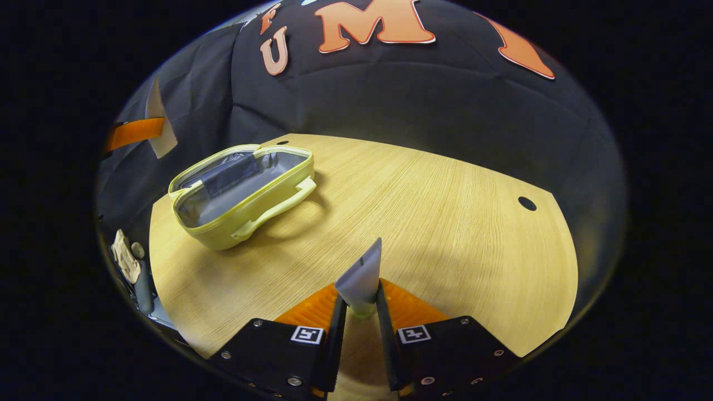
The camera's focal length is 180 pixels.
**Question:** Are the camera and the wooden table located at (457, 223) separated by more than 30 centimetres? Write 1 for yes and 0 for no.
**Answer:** 0

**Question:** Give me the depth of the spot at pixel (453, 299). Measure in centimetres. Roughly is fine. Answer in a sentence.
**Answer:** The camera's distance to the spot at pixel (453, 299) comes out to 16 centimetres.

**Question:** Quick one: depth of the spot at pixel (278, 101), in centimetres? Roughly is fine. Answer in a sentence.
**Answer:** The spot at pixel (278, 101) appears at a camera distance of 61 centimetres.

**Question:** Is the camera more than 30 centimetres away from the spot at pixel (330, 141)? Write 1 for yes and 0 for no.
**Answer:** 1

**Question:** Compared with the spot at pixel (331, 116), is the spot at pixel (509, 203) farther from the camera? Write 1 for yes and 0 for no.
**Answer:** 0

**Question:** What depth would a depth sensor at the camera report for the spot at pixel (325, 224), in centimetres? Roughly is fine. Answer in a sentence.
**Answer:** The camera's distance to the spot at pixel (325, 224) comes out to 27 centimetres.

